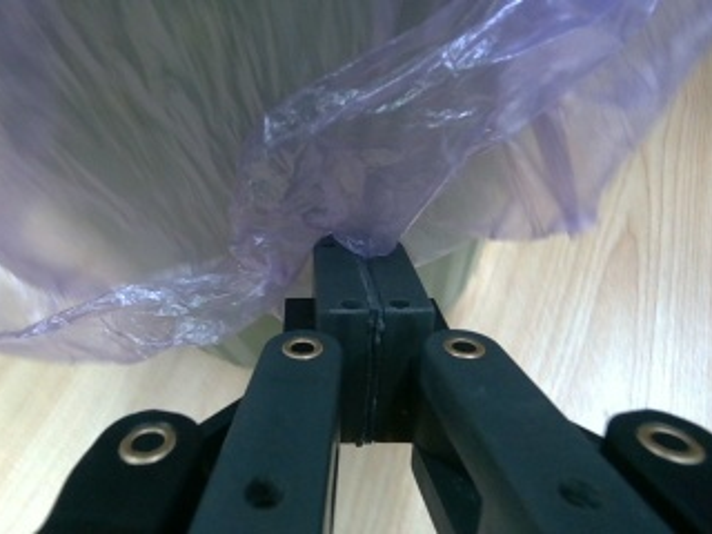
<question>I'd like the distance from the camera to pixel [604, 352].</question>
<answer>18.4cm</answer>
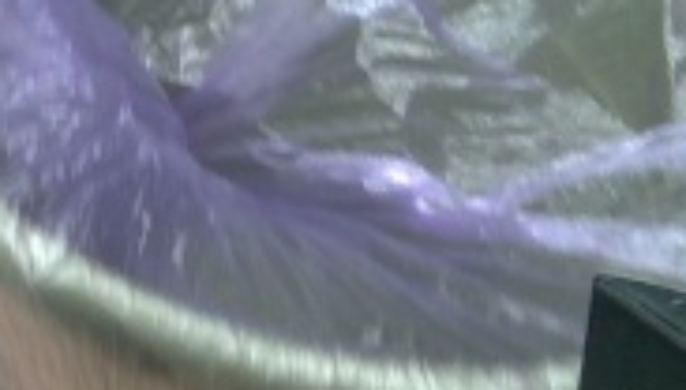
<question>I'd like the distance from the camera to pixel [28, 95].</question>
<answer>13.5cm</answer>
